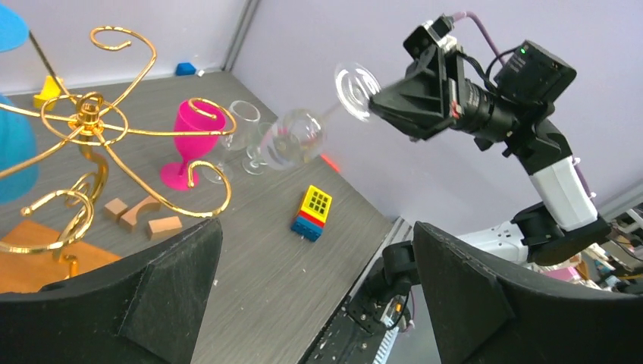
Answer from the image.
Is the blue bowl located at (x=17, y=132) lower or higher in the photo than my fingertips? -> higher
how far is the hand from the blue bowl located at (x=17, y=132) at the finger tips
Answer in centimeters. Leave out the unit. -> 30.6
